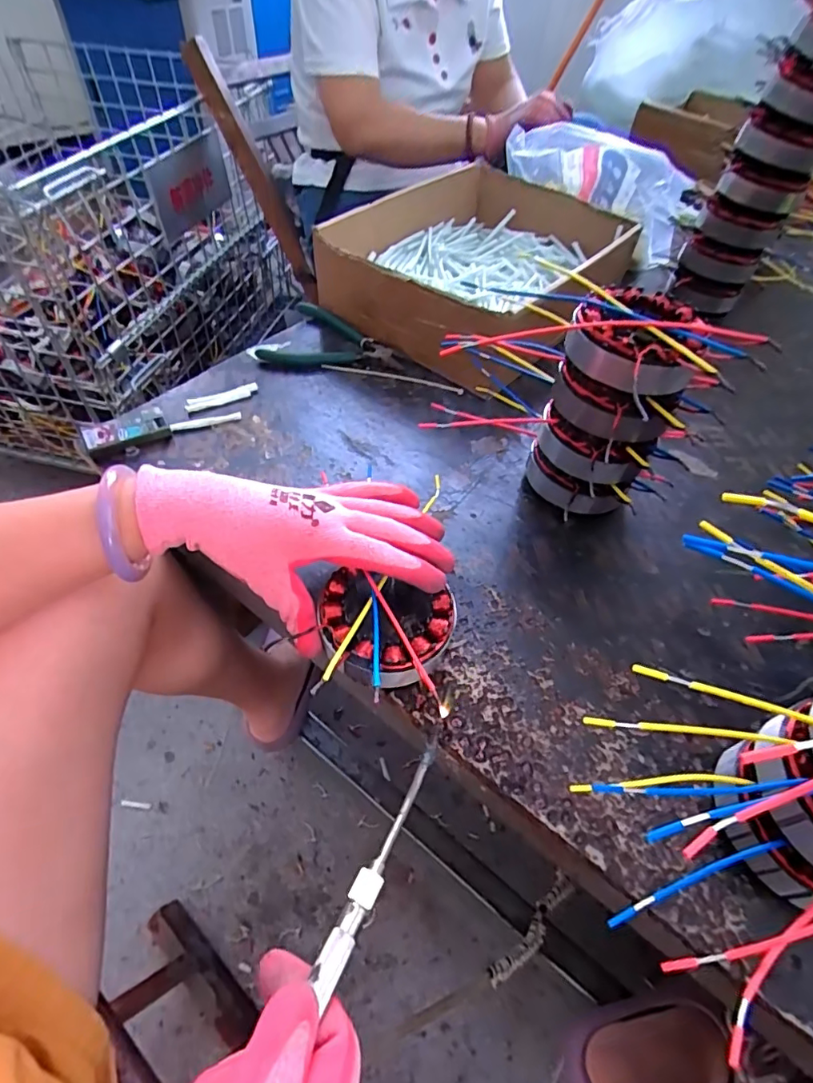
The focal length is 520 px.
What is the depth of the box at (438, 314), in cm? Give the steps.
Edges: (318, 302), (638, 227)
True size parallel to the image plane ≈ 38.0 cm
Size in the image = √((638 − 318)² + (302 − 227)²) = 329 px
Depth = focal length × true size ÷ size in the image = 520 × 38.0 ÷ 329 = 60.1 cm
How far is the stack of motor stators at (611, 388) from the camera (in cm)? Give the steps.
Edges: (642, 290), (572, 515)
True size parallel to the image plane ≈ 17.8 cm
Size in the image = √((642 − 572)² + (515 − 290)²) = 236 px
Depth = focal length × true size ÷ size in the image = 520 × 17.8 ÷ 236 = 39.2 cm
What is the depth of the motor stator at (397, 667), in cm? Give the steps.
Edges: (317, 616), (457, 616)
True size parallel to the image plane ≈ 9.0 cm
Size in the image = 457 − 317 = 140 px
Depth = focal length × true size ÷ size in the image = 520 × 9.0 ÷ 140 = 33.4 cm
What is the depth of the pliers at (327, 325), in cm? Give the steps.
Edges: (253, 357), (380, 344)
True size parallel to the image plane ≈ 13.7 cm
Size in the image = √((380 − 253)² + (357 − 344)²) = 128 px
Depth = focal length × true size ÷ size in the image = 520 × 13.7 ÷ 128 = 55.7 cm
